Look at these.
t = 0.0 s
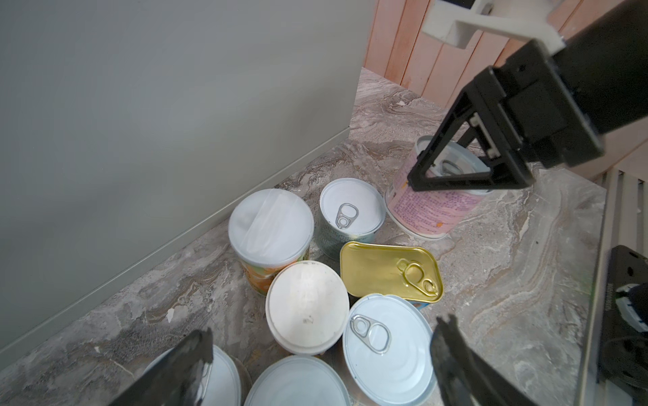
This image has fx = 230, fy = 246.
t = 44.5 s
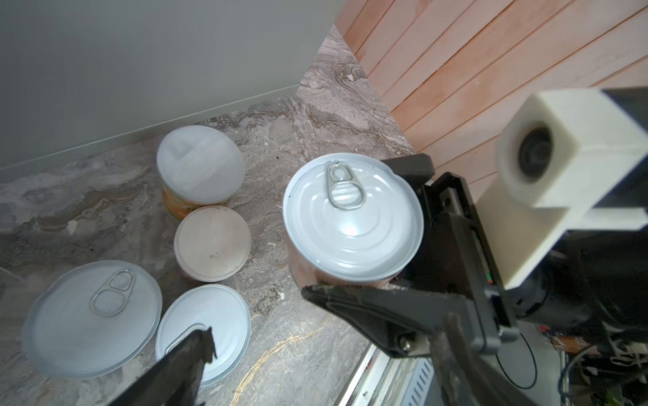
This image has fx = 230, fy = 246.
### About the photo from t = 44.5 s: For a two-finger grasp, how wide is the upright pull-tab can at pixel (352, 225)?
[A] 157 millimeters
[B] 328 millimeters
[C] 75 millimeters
[C]

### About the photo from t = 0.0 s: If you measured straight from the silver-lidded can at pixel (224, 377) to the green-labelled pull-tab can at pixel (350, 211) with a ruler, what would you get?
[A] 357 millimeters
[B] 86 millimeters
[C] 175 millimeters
[C]

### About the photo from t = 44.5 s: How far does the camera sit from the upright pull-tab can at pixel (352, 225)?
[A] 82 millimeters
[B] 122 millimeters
[B]

